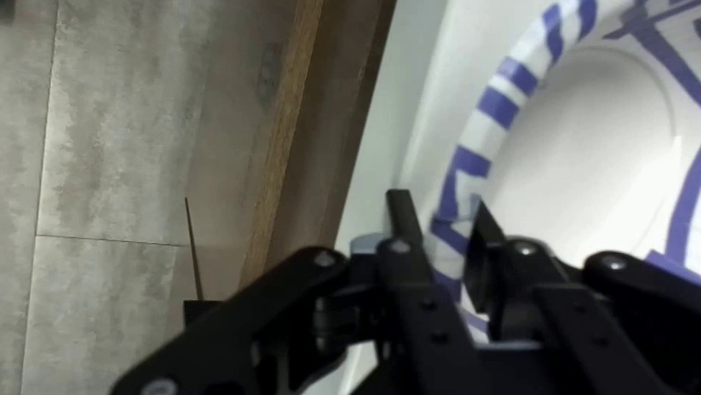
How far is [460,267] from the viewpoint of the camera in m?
0.15

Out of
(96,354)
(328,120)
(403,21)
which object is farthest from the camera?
(96,354)

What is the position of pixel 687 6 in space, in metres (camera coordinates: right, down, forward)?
(0.094, -0.053, 0.149)

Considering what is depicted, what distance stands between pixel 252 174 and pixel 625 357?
15.47 inches

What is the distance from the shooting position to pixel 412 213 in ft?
0.49

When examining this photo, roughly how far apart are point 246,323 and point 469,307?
96mm

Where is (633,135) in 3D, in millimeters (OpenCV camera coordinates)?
(102, -22, 193)

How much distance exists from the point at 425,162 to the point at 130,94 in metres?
0.88

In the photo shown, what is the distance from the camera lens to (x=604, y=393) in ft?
0.25

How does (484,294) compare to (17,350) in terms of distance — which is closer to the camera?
(484,294)

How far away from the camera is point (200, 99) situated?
97.0cm

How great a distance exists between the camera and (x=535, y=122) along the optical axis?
0.18 metres

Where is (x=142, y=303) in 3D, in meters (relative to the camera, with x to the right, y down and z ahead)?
(-0.431, 0.218, 1.087)

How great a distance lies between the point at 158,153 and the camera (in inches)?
38.72

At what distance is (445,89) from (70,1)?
2.912 feet

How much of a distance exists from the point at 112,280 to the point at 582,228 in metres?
1.03

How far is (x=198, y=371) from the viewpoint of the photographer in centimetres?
8.7

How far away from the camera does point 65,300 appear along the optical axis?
40.59 inches

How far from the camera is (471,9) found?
6.24 inches

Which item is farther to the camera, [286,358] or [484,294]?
[484,294]

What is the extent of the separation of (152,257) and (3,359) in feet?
1.14

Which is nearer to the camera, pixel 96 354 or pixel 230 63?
pixel 230 63

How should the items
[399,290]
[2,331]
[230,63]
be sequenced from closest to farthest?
[399,290], [230,63], [2,331]
